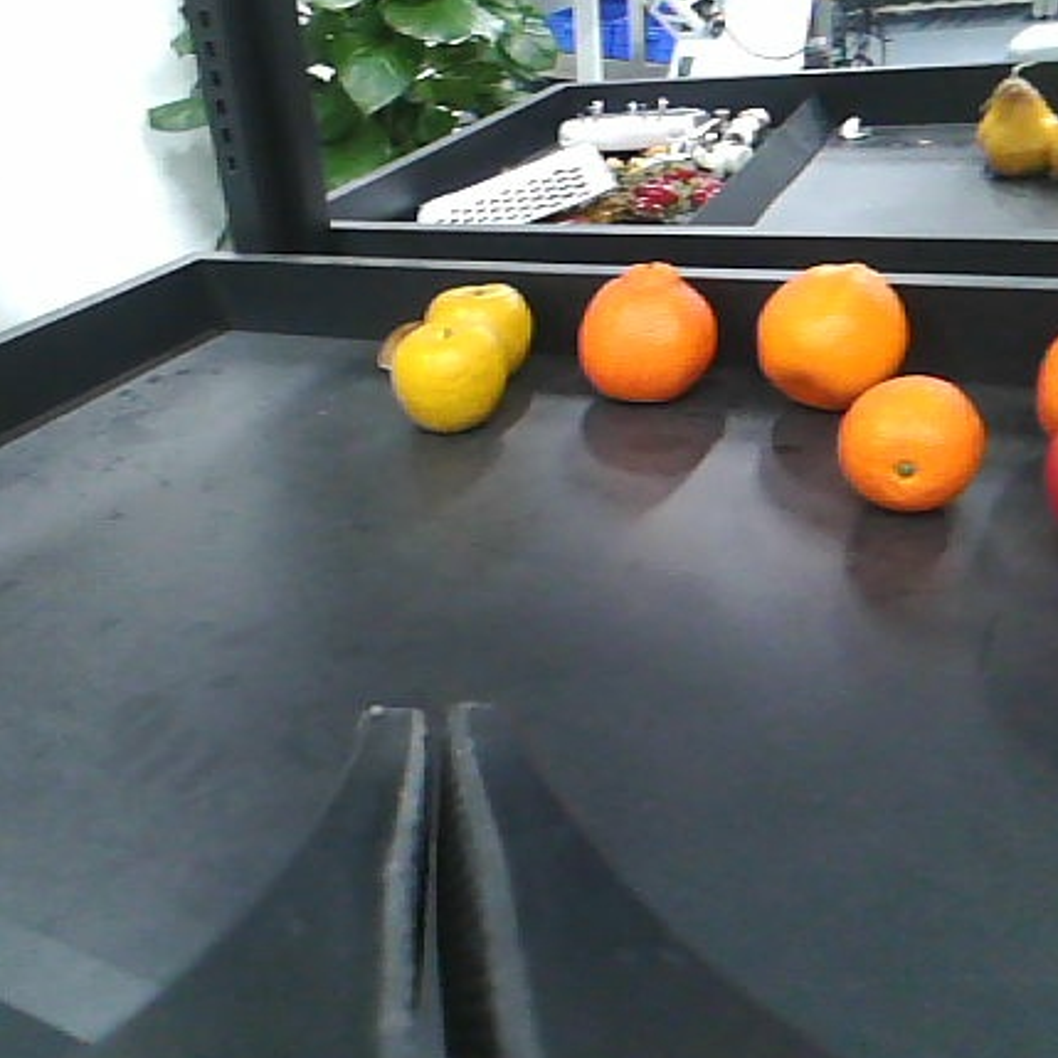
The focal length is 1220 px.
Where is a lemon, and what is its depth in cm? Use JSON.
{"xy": [450, 371], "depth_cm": 85.4}
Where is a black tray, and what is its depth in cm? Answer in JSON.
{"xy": [906, 198], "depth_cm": 128.5}
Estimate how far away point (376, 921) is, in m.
0.08
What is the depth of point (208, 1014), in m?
0.07
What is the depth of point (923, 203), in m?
1.27
